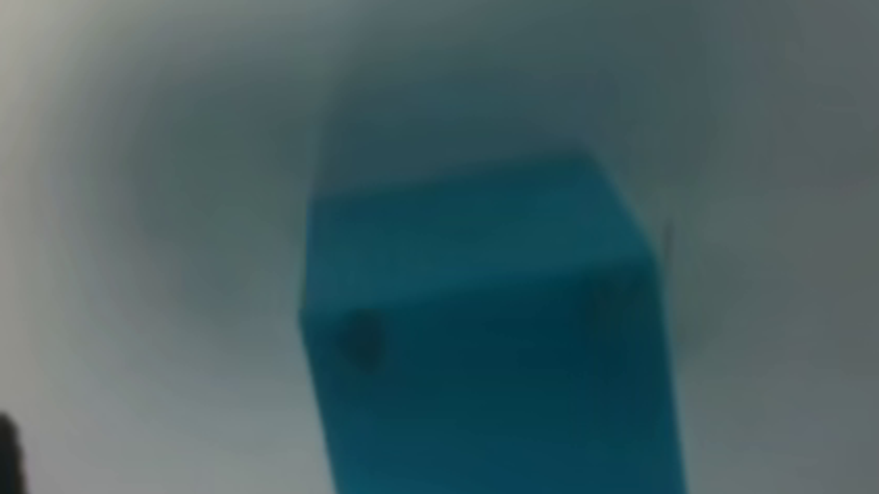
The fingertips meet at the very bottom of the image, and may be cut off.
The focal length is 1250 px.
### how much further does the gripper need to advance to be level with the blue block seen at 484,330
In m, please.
0.021 m

